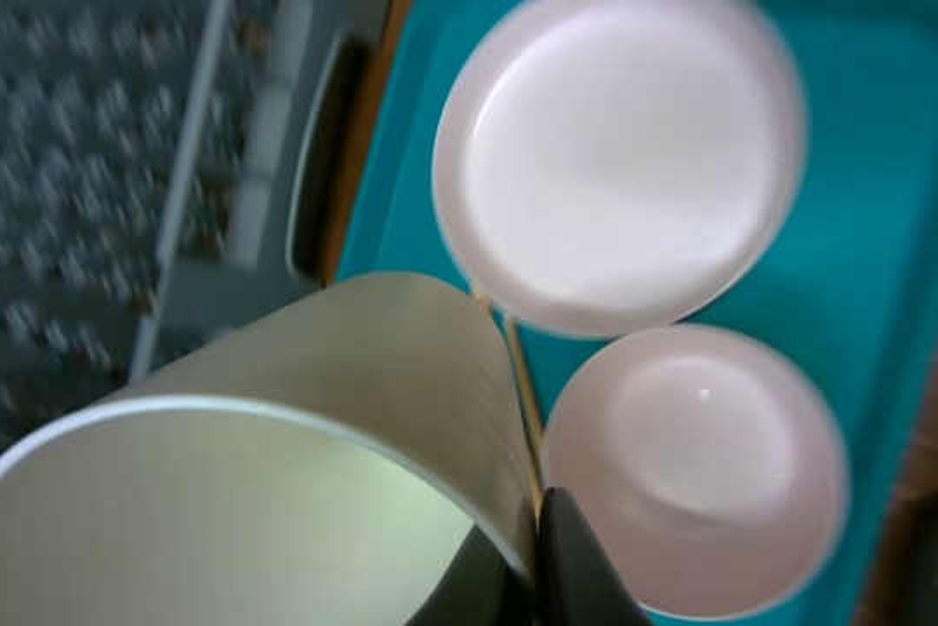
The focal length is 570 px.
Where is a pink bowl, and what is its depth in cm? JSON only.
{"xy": [695, 451], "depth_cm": 26.8}
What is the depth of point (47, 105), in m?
0.44
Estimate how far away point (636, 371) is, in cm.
26.8
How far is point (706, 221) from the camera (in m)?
0.27
